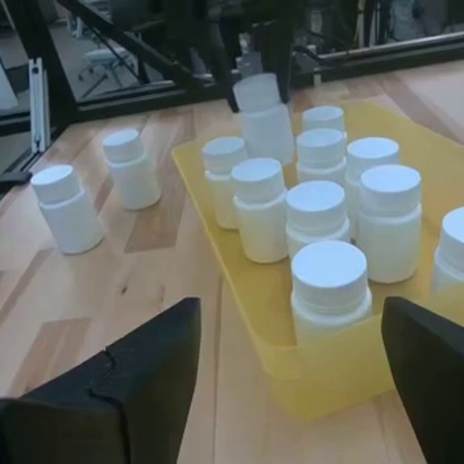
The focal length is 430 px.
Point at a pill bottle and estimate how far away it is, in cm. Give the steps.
Pixel: (319, 223)
Edges: (287, 222), (346, 211)
Span in the image = sqrt((346 - 287)^2 + (222 - 211)^2) = 60 px
True span: about 3.5 cm
Distance from the camera = focal length * true span / span in the image = 430 * 3.5 / 60 = 25.1 cm
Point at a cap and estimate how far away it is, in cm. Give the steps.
Pixel: (123, 144)
Edges: (106, 151), (140, 141)
Span in the image = sqrt((140 - 106)^2 + (151 - 141)^2) = 35 px
True span: about 3.3 cm
Distance from the camera = focal length * true span / span in the image = 430 * 3.3 / 35 = 40.5 cm
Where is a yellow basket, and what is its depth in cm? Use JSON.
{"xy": [327, 373], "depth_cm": 19.3}
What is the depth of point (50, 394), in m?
0.059
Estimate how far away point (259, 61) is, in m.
0.342
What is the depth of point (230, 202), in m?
0.344
